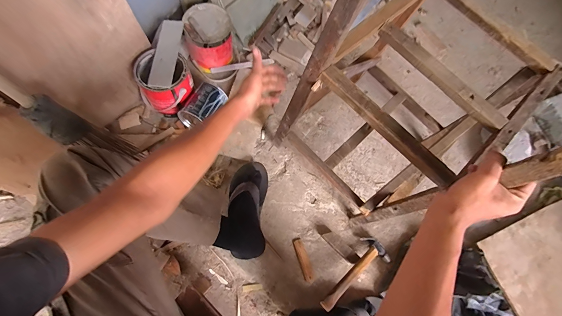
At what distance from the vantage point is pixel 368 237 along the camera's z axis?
2.664 ft

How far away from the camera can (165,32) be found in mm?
797

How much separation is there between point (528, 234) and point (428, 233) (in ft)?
2.414

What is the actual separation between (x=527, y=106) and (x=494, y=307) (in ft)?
1.637

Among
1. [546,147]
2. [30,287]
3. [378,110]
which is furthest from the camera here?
[546,147]

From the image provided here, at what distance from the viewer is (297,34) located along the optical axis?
103.7cm

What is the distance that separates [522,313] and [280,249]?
676 mm

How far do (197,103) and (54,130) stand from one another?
35.6 cm

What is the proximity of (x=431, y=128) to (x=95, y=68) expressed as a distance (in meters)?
0.987

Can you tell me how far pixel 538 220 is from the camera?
2.843ft

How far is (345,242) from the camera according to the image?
0.794 metres

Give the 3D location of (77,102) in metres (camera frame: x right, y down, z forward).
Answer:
(-0.564, -0.153, 0.728)

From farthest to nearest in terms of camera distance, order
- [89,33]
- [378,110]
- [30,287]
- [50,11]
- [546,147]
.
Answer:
[546,147]
[89,33]
[50,11]
[378,110]
[30,287]

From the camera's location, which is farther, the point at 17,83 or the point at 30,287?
the point at 17,83

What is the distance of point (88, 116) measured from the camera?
2.551 feet

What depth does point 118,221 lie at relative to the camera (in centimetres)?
29.8

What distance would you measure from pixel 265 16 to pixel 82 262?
99.7cm

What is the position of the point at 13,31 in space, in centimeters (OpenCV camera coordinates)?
(-55.1, -26.0, 53.6)

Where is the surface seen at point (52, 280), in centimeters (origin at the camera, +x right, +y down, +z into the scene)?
(-19.2, 10.3, 22.1)

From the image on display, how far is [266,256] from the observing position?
30.66 inches

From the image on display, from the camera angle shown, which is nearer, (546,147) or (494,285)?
(494,285)

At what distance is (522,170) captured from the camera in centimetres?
34.6
